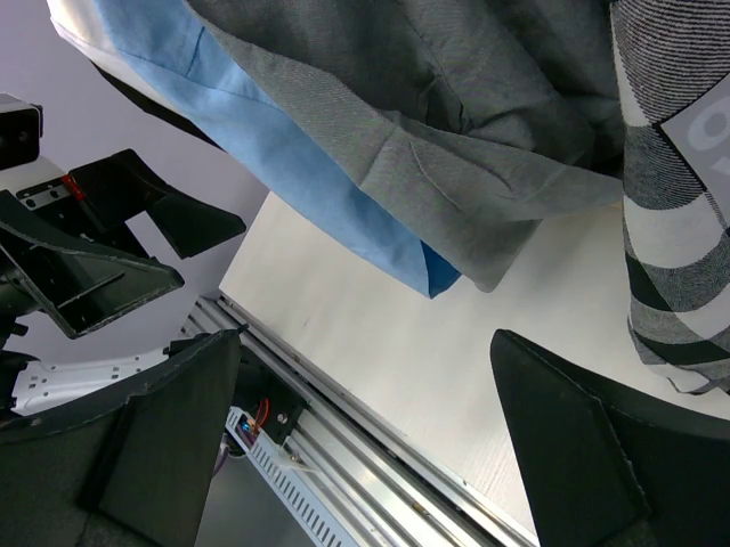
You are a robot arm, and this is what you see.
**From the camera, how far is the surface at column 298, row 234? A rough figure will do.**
76 centimeters

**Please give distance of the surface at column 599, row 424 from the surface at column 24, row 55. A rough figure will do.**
81 centimeters

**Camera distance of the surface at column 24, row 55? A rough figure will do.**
60 centimeters

